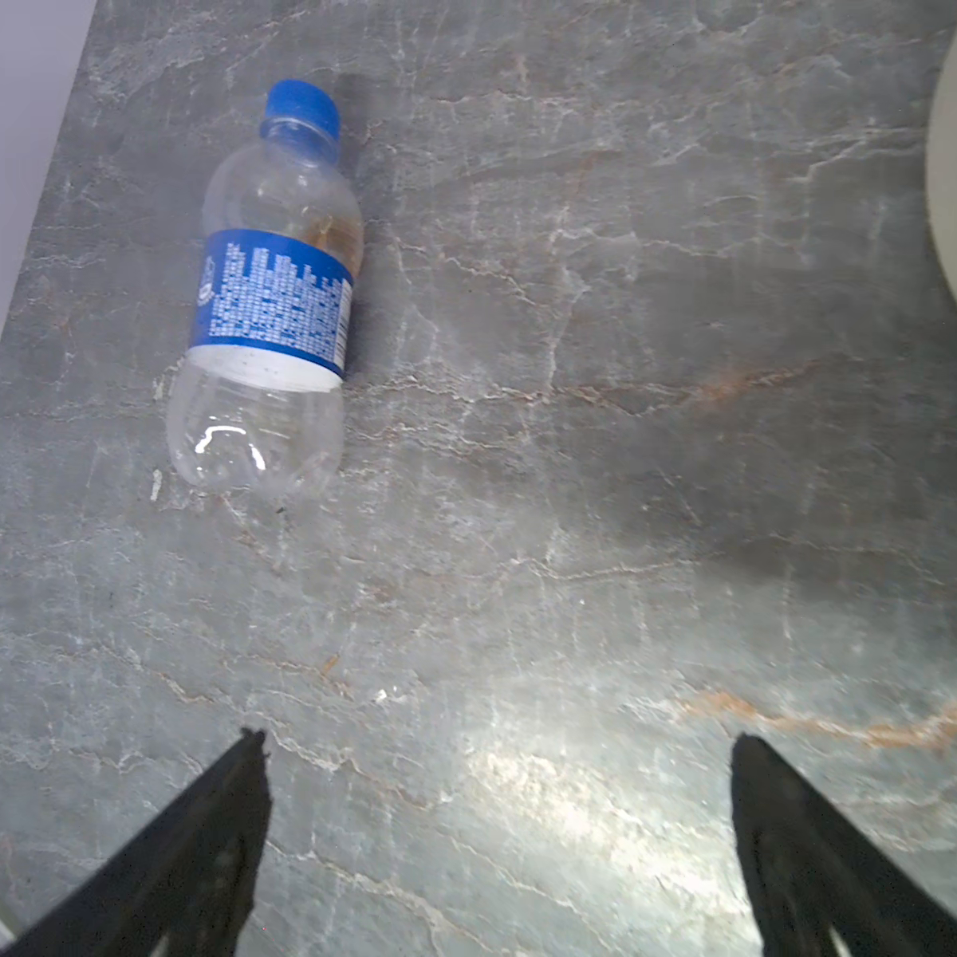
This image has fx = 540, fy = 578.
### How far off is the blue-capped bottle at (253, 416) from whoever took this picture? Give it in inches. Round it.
7 in

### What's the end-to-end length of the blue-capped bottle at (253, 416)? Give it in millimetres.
157 mm

